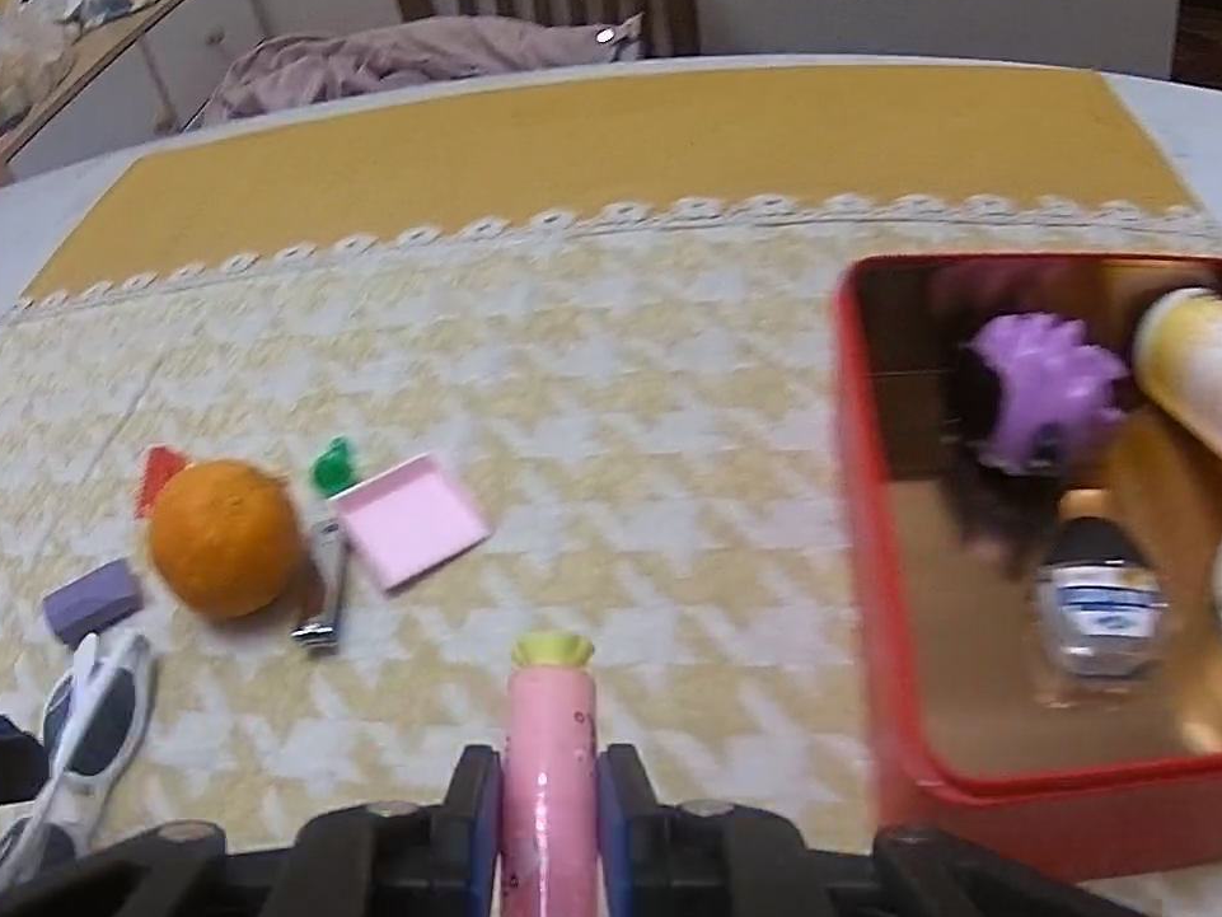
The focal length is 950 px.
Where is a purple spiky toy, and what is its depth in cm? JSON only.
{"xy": [1034, 392], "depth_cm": 25.4}
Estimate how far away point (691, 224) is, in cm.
41.5
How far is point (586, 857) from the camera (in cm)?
12.9
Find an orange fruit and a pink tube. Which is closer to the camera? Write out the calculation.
Orange fruit: pixel (223, 524), depth ≈ 28.7 cm
Pink tube: pixel (547, 771), depth ≈ 13.7 cm
Depths: 13.7 < 28.7
Closer to the camera: pink tube
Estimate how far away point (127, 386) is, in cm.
42.8
